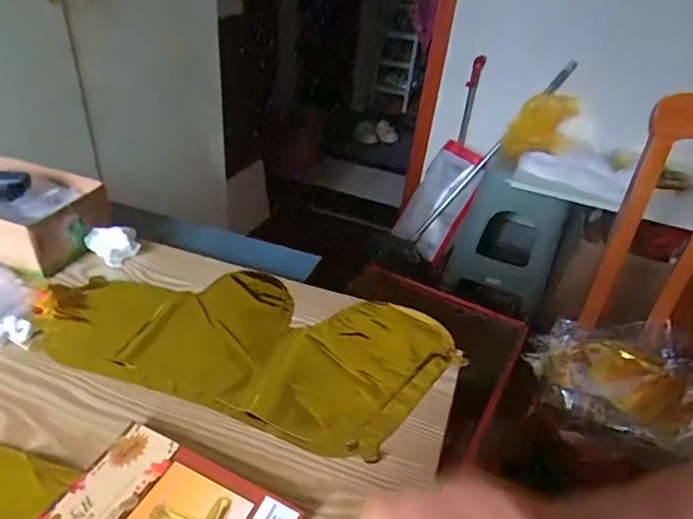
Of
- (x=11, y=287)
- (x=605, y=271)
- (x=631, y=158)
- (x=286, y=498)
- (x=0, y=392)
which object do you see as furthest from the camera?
(x=631, y=158)

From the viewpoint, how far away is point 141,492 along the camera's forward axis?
335 mm

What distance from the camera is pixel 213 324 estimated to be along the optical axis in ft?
1.67

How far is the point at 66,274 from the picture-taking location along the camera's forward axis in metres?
0.56

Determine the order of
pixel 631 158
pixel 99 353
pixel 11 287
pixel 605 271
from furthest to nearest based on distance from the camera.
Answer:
pixel 631 158 → pixel 605 271 → pixel 11 287 → pixel 99 353

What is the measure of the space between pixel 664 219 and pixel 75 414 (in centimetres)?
246.5

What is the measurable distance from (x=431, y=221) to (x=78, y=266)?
64.98 inches

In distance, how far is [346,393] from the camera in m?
0.44

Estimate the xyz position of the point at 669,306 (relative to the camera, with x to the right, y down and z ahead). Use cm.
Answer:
(58.9, 8.9, 91.1)

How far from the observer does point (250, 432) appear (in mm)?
397

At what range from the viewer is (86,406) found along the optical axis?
402 mm

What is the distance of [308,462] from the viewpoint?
1.233ft

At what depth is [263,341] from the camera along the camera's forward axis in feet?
1.62

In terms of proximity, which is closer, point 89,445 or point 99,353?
point 89,445

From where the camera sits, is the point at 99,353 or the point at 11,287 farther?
the point at 11,287

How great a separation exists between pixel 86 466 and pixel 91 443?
0.069 ft

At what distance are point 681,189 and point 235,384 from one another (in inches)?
89.03

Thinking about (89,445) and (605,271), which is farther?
(605,271)

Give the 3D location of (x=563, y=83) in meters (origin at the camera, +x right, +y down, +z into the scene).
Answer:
(0.980, -0.788, 2.319)

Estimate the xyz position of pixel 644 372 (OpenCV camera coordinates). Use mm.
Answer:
(513, 197, 846)

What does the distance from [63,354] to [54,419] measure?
8.4 centimetres

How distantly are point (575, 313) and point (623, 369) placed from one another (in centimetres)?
135.9

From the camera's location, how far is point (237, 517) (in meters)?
0.32
